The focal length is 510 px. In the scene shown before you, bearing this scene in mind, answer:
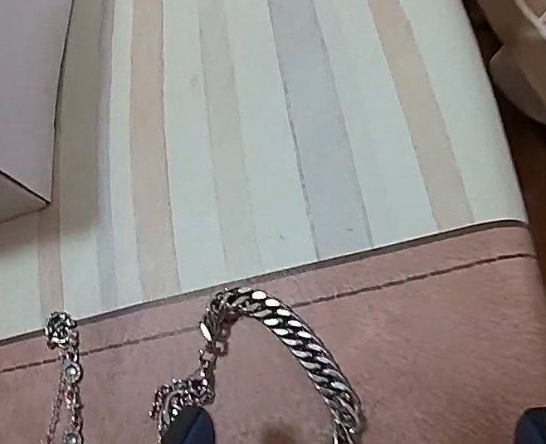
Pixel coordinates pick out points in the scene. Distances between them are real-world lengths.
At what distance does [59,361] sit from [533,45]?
52.5 centimetres

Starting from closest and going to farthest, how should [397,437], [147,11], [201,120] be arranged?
[397,437], [201,120], [147,11]

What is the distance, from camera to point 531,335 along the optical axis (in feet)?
0.45

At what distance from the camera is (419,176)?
0.16 meters

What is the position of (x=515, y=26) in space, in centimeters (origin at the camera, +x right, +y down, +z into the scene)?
(25.4, -22.3, 48.7)

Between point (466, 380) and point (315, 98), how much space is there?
0.11m

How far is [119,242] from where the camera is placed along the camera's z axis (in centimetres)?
17.6

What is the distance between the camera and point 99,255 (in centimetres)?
17.7

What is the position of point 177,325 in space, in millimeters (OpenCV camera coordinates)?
(-32, 33, 162)

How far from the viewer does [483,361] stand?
0.451 ft

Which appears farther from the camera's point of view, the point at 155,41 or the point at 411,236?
the point at 155,41

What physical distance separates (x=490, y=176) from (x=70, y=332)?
0.503ft

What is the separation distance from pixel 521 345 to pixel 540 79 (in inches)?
17.97

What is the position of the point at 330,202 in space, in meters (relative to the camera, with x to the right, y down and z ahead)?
(0.018, -0.006, 0.164)

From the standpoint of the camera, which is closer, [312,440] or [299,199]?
[312,440]

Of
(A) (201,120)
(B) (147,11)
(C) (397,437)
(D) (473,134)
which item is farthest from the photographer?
(B) (147,11)

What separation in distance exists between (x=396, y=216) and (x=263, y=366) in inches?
2.45

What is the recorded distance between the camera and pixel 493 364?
5.38 inches

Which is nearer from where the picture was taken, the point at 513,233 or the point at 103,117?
the point at 513,233

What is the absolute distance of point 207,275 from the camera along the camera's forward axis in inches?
6.49

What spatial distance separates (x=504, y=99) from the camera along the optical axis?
24.41 inches

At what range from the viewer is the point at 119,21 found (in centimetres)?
21.3

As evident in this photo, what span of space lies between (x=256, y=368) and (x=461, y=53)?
0.13 metres
